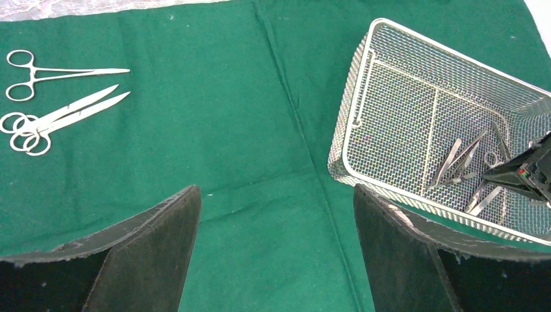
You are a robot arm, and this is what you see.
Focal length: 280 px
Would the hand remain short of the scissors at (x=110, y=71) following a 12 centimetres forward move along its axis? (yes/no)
yes

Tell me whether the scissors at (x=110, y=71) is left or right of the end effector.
left

